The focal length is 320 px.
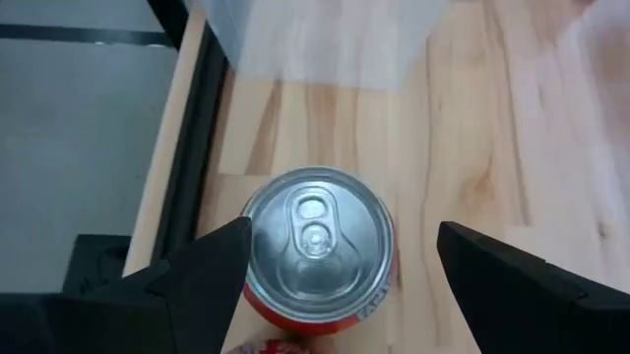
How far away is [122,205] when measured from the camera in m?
1.08

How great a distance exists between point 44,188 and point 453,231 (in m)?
1.40

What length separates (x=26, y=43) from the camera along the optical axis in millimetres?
1286

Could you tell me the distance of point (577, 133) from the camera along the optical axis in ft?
0.86

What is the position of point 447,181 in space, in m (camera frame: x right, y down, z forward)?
(0.101, 0.001, 0.249)

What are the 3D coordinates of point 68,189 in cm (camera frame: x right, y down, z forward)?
(-86.6, 3.3, 109.4)

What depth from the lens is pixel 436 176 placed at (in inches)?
9.83

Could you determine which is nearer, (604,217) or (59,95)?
(604,217)

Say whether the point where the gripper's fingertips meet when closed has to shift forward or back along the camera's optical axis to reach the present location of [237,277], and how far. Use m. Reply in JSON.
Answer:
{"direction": "back", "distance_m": 0.018}

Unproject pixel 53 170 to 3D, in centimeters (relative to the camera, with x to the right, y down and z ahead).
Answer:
(-93.6, -3.2, 111.5)

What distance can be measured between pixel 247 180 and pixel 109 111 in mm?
1224

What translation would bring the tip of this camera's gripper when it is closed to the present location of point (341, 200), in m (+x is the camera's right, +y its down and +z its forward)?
(-0.002, -0.012, 0.008)

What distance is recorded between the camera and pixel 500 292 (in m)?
0.08

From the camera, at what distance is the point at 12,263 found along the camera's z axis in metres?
1.01

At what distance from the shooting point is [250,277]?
4.29 inches

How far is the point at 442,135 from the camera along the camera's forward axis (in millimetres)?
262

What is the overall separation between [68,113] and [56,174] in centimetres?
24.5

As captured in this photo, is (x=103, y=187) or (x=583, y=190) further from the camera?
(x=103, y=187)

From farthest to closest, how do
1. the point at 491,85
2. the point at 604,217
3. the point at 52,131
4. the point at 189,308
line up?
the point at 52,131 > the point at 491,85 > the point at 604,217 > the point at 189,308

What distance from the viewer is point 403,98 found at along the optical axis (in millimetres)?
272

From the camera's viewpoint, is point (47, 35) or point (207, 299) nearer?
point (207, 299)

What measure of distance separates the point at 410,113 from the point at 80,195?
1221 millimetres

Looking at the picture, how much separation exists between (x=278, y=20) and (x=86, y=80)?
138.4 centimetres

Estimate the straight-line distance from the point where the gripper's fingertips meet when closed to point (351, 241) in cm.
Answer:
0.5

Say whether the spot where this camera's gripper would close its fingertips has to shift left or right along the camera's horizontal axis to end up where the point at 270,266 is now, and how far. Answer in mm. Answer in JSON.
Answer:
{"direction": "left", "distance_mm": 26}

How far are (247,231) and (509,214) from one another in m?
0.22

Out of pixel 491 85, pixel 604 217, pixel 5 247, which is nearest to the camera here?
pixel 604 217
